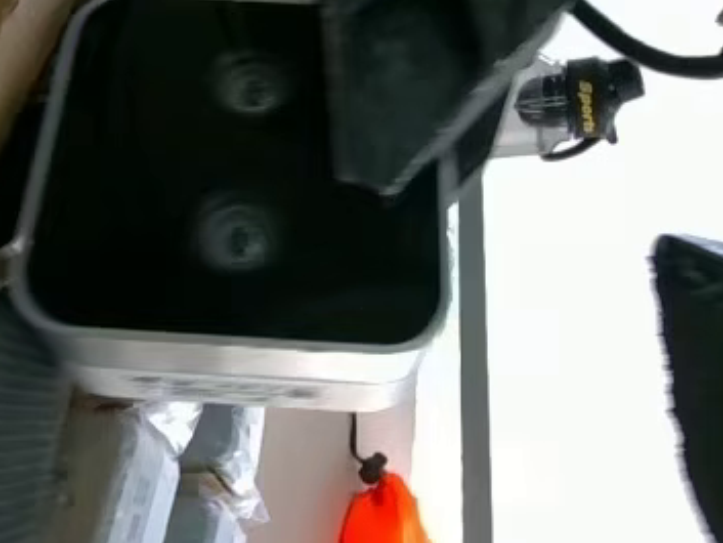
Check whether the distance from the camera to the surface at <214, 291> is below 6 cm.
no
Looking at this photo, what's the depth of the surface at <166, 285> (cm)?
8.1
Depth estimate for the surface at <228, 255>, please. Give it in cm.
8.5
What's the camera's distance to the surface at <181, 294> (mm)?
82
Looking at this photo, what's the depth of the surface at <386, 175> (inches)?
3.2
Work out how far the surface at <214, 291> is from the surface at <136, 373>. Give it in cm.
1.4
